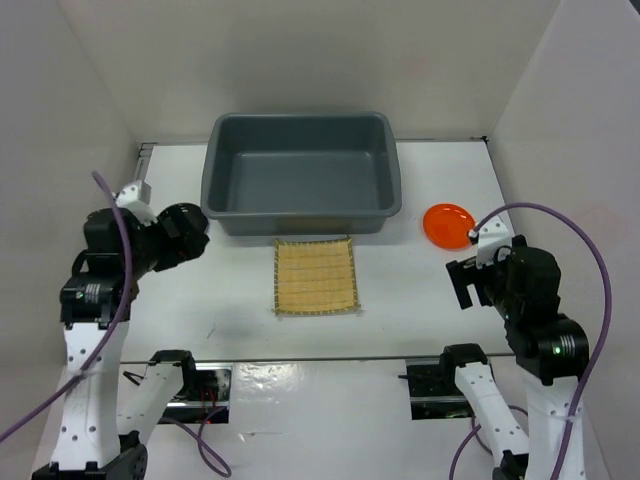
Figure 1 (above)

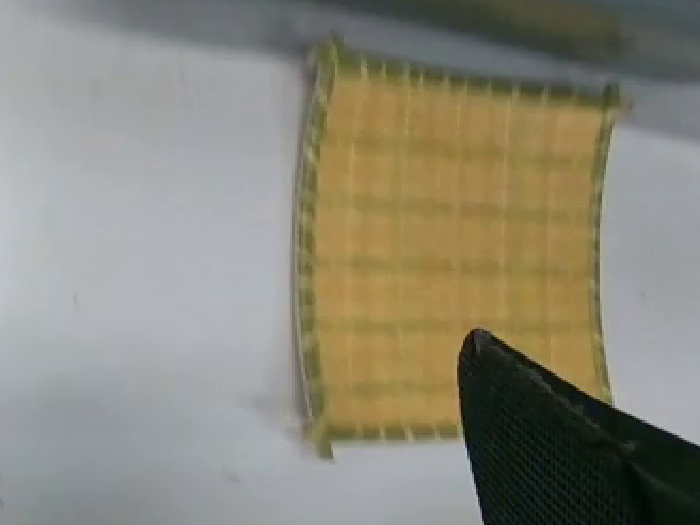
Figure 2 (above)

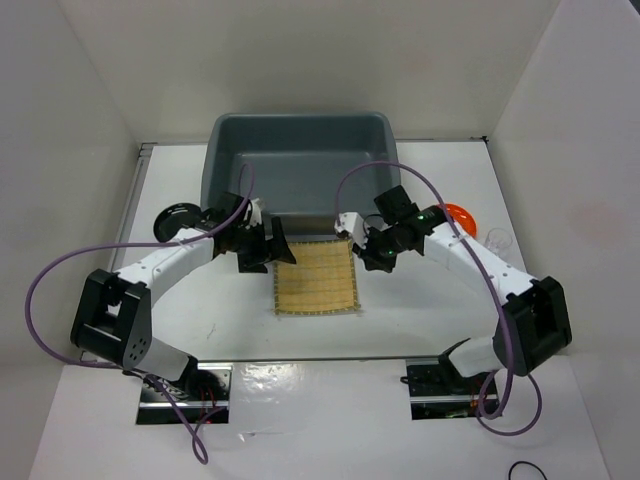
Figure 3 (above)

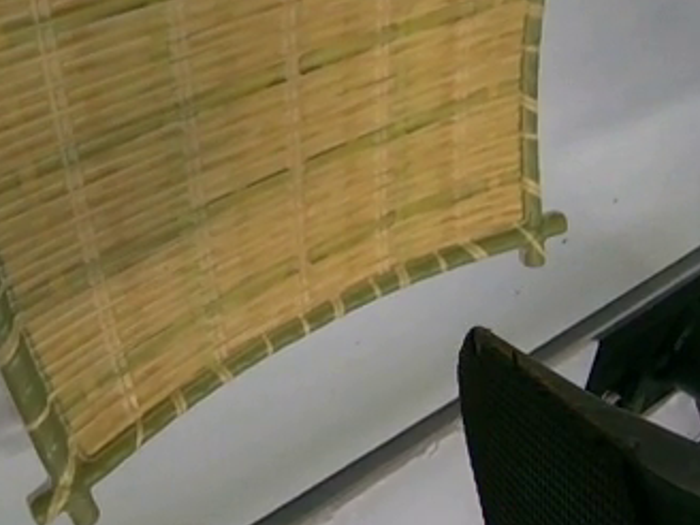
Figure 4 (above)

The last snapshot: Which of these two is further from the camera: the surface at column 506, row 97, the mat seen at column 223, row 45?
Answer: The surface at column 506, row 97
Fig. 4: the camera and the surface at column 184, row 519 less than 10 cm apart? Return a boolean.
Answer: False
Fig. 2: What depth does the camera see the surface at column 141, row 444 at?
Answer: Approx. 40.9 cm
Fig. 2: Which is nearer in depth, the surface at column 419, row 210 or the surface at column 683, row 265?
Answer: The surface at column 419, row 210
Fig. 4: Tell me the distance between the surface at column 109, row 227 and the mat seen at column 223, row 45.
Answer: Approx. 5.7 cm
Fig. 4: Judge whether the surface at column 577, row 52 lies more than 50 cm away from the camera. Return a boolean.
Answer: False
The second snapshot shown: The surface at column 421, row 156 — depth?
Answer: Approx. 49.5 cm
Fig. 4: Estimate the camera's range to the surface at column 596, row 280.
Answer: Approx. 45.9 cm
